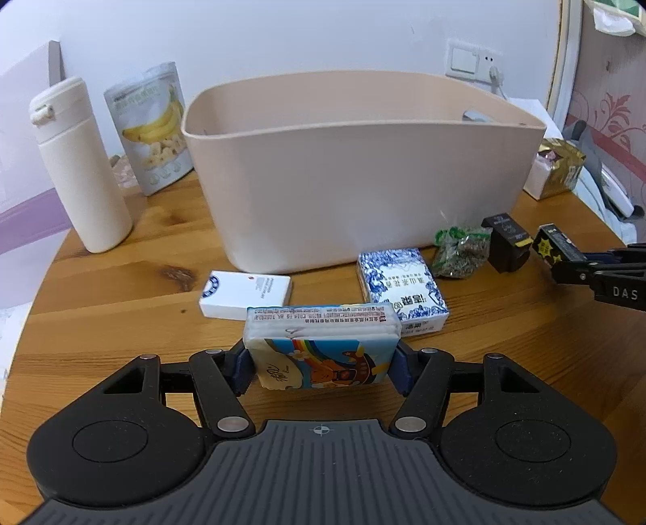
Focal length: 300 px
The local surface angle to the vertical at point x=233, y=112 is 2 degrees.
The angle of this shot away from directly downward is 45 degrees.
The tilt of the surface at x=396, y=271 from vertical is 88 degrees.
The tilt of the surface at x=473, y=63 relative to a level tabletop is 89 degrees.
